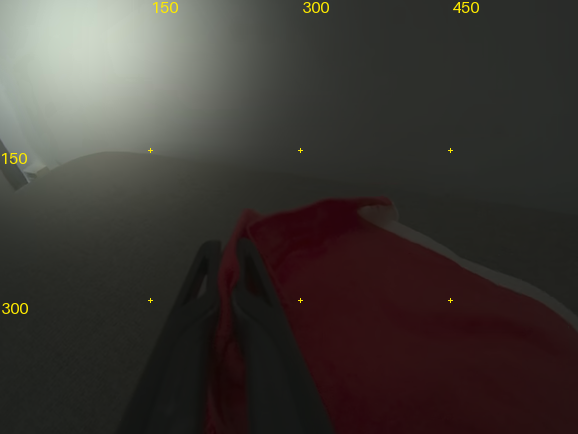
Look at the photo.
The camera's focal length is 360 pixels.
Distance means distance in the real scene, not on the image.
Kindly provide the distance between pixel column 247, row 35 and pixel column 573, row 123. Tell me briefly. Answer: roughly 37.7 centimetres
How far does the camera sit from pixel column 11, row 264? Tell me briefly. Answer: Close to 36.0 centimetres.
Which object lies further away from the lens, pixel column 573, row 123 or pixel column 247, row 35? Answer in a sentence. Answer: That would be pixel column 247, row 35.
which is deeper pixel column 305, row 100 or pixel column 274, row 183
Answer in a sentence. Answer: Pixel column 305, row 100 sits farther back.
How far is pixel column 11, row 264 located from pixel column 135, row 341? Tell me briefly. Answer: Roughly 24.4 centimetres.
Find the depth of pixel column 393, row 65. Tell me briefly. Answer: Maybe 42.9 centimetres.
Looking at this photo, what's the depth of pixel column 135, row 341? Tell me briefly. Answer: Roughly 23.0 centimetres.
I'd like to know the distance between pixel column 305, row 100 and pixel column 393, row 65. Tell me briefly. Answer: approx 11.9 centimetres
